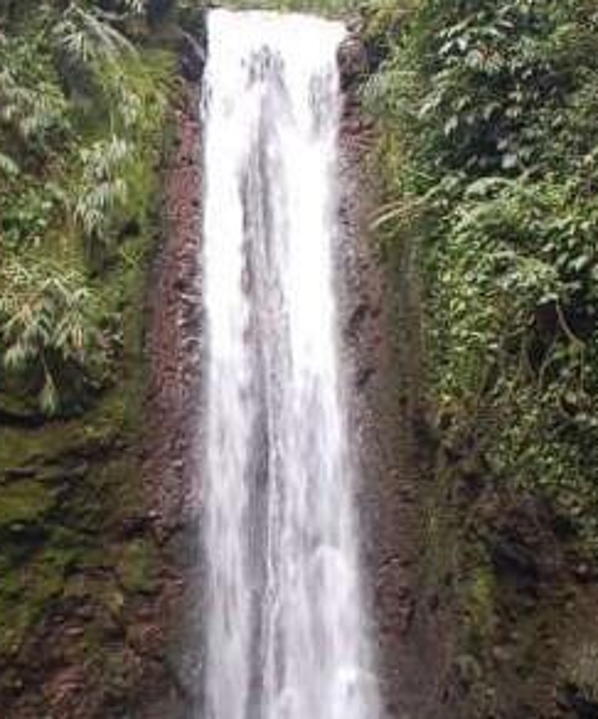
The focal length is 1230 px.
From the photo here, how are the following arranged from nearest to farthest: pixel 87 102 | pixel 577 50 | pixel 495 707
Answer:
pixel 495 707 → pixel 577 50 → pixel 87 102

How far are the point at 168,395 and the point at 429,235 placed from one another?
142 inches

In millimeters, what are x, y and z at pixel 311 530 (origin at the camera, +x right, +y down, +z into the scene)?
(148, 2047, 14638)

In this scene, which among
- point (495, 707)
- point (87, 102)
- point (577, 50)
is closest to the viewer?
point (495, 707)

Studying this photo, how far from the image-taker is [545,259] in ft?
39.6

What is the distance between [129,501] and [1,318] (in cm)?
249

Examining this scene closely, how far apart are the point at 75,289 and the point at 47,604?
11.4ft

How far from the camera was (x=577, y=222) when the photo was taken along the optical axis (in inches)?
466

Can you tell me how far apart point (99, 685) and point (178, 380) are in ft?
12.7

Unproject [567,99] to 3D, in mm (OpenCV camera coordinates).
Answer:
(2868, -2751, 13694)

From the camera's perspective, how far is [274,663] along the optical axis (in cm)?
1399

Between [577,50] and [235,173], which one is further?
[235,173]

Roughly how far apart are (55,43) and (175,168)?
219 centimetres

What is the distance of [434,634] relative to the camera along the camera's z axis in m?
13.1

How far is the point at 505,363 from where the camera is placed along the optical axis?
1225 centimetres

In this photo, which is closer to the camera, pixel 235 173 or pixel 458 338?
pixel 458 338

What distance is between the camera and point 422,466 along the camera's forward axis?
14.1 metres

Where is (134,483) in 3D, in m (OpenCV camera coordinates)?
(-1.89, 1.42, 14.02)

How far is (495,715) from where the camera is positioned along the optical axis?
37.2ft

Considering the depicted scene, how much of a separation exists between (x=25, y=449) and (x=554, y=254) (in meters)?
5.85

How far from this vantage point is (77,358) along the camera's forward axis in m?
13.6

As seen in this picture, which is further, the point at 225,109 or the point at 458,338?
the point at 225,109

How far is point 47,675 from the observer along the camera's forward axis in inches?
509
